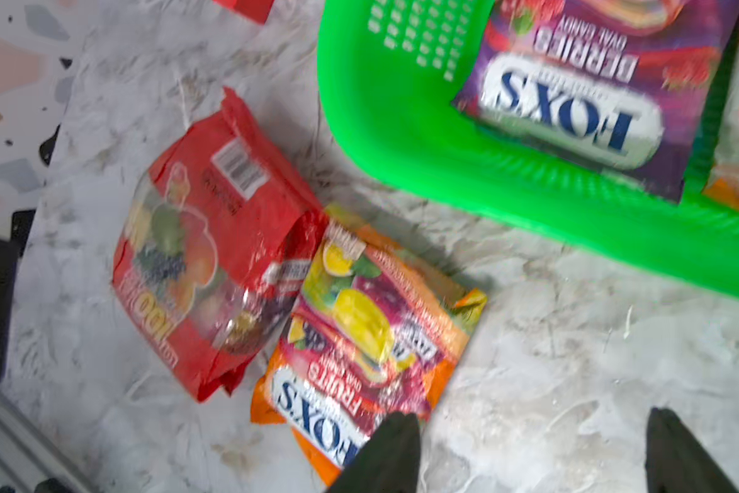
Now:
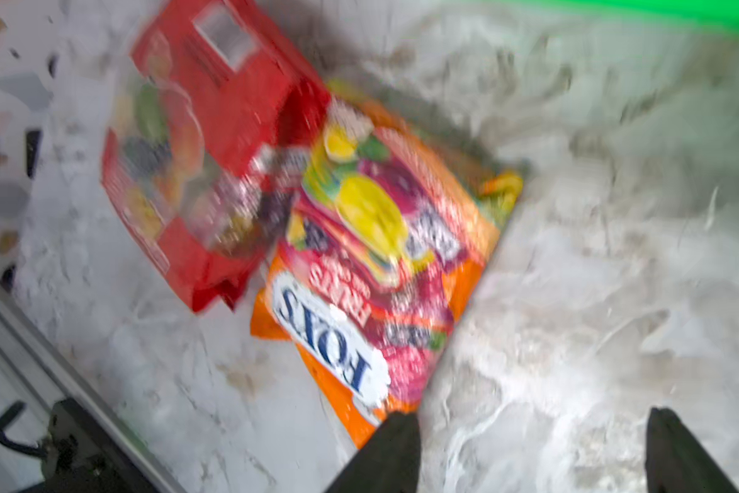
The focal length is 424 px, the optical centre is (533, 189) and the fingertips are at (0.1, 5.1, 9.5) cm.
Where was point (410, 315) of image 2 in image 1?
[395, 407]
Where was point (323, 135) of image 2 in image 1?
[321, 251]
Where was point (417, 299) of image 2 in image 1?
[401, 394]
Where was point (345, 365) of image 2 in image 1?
[338, 449]
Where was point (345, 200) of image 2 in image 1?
[341, 309]
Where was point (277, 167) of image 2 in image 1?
[280, 277]
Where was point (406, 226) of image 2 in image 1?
[393, 333]
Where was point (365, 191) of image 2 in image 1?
[358, 303]
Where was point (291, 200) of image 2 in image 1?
[291, 305]
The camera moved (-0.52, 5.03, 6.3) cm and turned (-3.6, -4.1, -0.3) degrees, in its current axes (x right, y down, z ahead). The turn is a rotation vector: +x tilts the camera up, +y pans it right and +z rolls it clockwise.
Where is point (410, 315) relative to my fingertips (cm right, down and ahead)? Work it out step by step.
In image 1: (395, 407)
Lens distortion: small, but non-square pixels can throw off triangulation
Depth ~ 21.9 cm
Right of the camera ~ -6.4 cm
Down from the camera ~ 6.0 cm
From the fingertips = (right, down, depth) - fingertips = (-6.4, 6.0, 21.9) - (0.1, 5.1, 9.5) = (-6.5, 0.9, 12.4) cm
If I closed now, would that point be between the fingertips? no
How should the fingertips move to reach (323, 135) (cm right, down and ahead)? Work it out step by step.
In image 1: (321, 251)
Lens distortion: small, but non-square pixels can throw off triangulation
Depth ~ 24.8 cm
Right of the camera ~ -12.3 cm
Down from the camera ~ -3.0 cm
From the fingertips = (right, down, depth) - fingertips = (-12.3, -3.0, 24.8) - (0.1, 5.1, 9.5) = (-12.4, -8.1, 15.3) cm
If I closed now, would that point be between the fingertips? no
